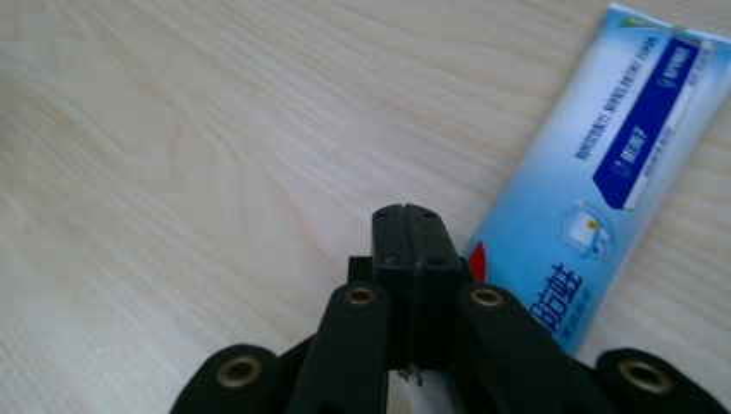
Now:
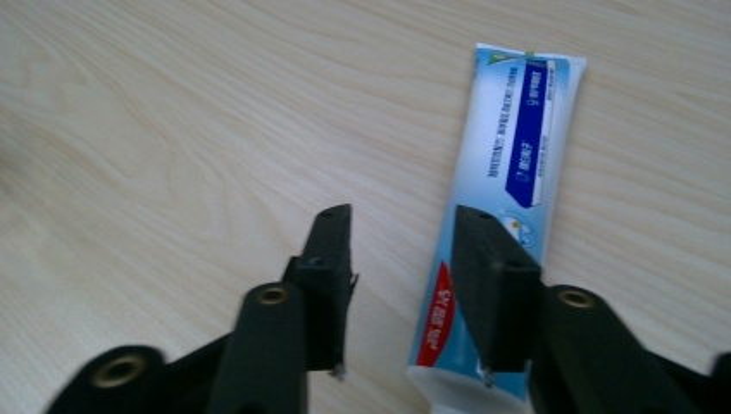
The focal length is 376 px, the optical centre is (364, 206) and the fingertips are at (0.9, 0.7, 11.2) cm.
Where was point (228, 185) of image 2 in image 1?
[244, 167]
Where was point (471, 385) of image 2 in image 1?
out of view
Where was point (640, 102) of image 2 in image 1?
out of view
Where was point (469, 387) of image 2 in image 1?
out of view
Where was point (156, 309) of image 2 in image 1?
[151, 319]
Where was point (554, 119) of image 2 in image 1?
[690, 110]
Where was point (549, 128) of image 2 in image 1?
[678, 119]
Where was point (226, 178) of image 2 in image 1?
[242, 159]
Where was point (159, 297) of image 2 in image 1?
[156, 304]
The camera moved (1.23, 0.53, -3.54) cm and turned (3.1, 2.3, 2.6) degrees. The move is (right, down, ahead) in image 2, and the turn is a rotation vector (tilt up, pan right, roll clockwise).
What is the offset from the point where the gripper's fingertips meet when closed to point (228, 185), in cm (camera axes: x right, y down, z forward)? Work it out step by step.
Same point in image 1: (244, 167)
Lens distortion: small
With the camera's turn undone = (244, 167) rotated by (-3.1, -2.3, -2.6) degrees = (226, 193)
Shift in y = 193 - 185 = 8 px, too small to triangulate
Depth by eye: about 18.6 cm
Right of the camera = (x - centre x) * depth / focal length = (228 - 364) * 18.6 / 376 = -6.7 cm
Down from the camera = (y - centre y) * depth / focal length = (185 - 206) * 18.6 / 376 = -1.0 cm
From the fingertips = (right, down, depth) - fingertips = (-6.7, -1.0, 18.6) - (0.9, 0.7, 11.2) = (-7.6, -1.7, 7.4) cm
Is that point where the fingertips would close? no
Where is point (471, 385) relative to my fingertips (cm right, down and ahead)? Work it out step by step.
Same point in image 1: out of view, so can't triangulate
Depth by eye: about 13.0 cm
Right of the camera = (x - centre x) * depth / focal length = (471 - 364) * 13.0 / 376 = 3.7 cm
Down from the camera = (y - centre y) * depth / focal length = (385 - 206) * 13.0 / 376 = 6.2 cm
From the fingertips = (right, down, depth) - fingertips = (3.7, 6.2, 13.0) - (0.9, 0.7, 11.2) = (2.8, 5.5, 1.8) cm
Is that point where the fingertips would close? no
